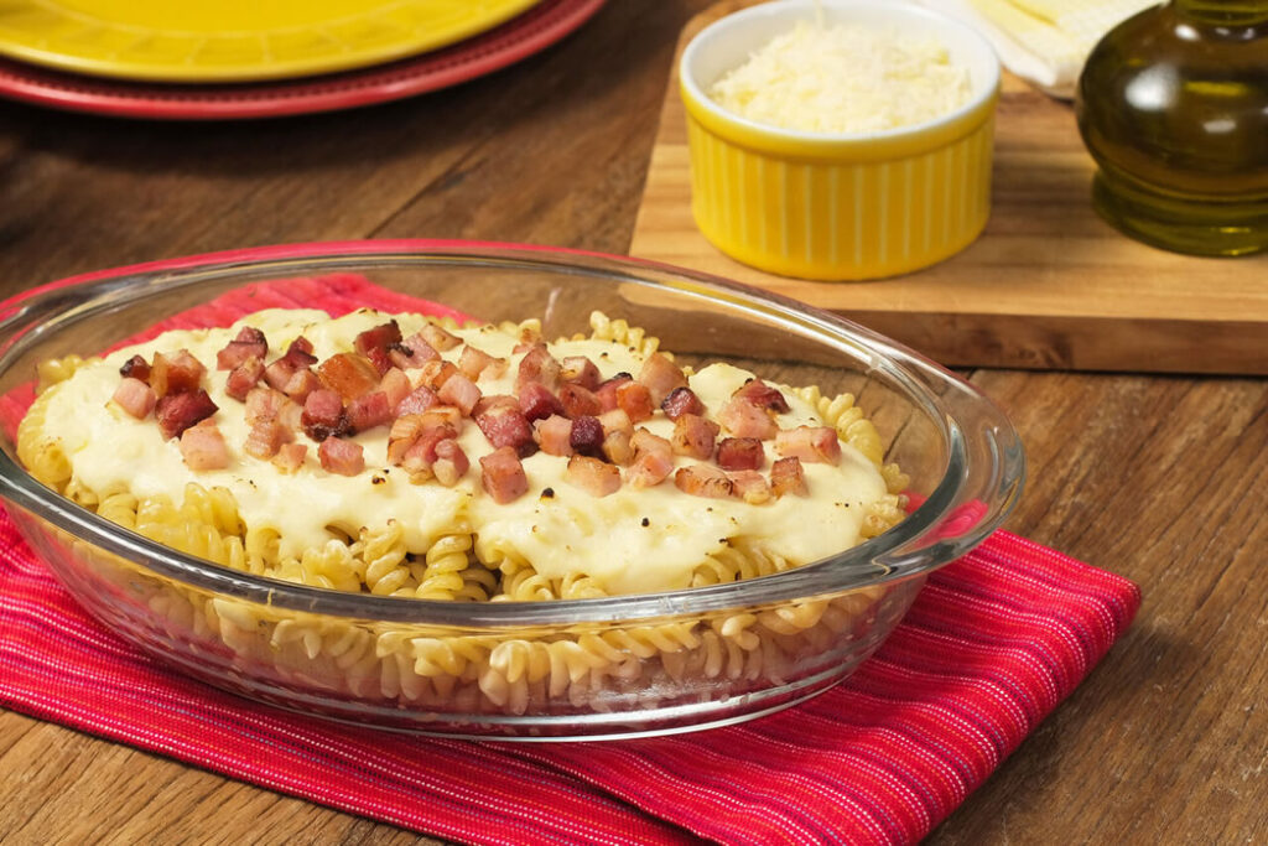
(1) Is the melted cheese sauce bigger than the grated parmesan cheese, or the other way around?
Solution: the melted cheese sauce
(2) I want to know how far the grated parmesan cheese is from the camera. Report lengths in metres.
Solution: about 0.743 metres
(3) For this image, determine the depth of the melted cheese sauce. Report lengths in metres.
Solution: about 0.584 metres
